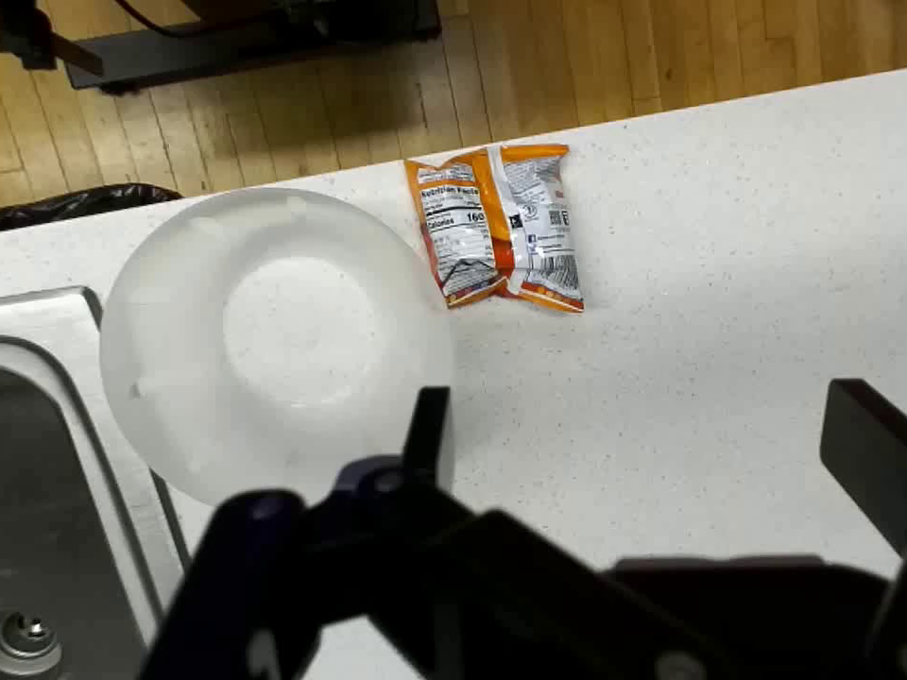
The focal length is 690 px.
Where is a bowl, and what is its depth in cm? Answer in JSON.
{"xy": [173, 368], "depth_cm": 46.0}
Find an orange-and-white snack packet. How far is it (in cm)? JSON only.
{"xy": [504, 226], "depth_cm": 45.5}
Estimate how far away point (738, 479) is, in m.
0.582
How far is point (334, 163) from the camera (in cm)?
126.7
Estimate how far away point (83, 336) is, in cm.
45.7
